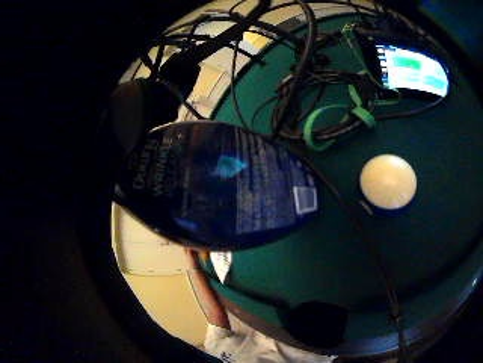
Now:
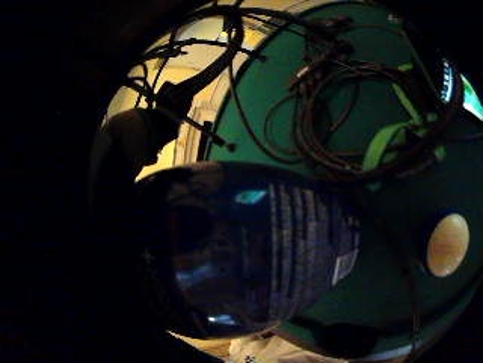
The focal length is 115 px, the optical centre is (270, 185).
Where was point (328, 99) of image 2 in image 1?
[301, 98]
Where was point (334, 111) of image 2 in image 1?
[303, 107]
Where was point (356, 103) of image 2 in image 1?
[320, 101]
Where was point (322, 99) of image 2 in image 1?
[297, 98]
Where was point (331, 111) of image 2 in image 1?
[301, 107]
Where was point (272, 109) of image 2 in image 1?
[260, 105]
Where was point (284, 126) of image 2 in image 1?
[267, 118]
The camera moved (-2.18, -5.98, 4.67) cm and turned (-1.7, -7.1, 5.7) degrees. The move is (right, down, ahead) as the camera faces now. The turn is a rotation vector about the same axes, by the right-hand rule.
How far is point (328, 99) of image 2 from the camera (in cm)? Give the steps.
Match in image 1: (301, 98)
Lens distortion: too large to triangulate
Estimated depth ~ 14.1 cm
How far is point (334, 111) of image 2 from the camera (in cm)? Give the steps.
Match in image 1: (303, 107)
Lens distortion: too large to triangulate
Estimated depth ~ 13.6 cm
